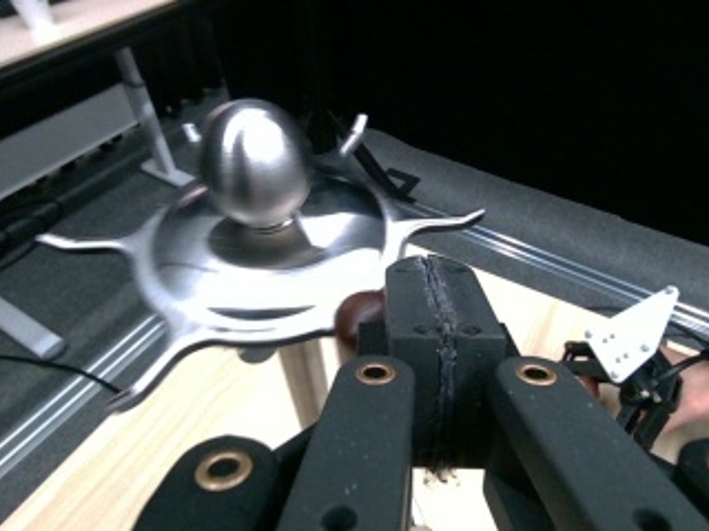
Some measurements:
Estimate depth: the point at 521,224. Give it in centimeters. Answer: That's 165.2 cm.
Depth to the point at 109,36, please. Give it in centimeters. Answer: Maybe 108.4 cm.
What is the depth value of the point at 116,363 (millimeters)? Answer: I'd say 1393 mm.
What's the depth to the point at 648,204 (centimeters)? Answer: The depth is 140.0 cm.
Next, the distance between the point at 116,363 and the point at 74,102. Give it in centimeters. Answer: Around 90.3 cm.
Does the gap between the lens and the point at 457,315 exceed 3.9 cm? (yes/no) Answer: yes
